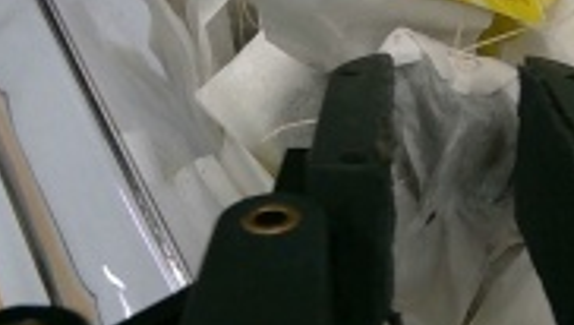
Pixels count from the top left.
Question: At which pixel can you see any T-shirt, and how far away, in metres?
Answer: I can't see the T-shirt here.

Question: Please estimate how far the point at (506, 269) lies from the tea bag near (449, 171). (in metres) Answer in a sentence.
Answer: Measured in 3D, the distance from the point at (506, 269) to the tea bag near (449, 171) is 0.016 m.

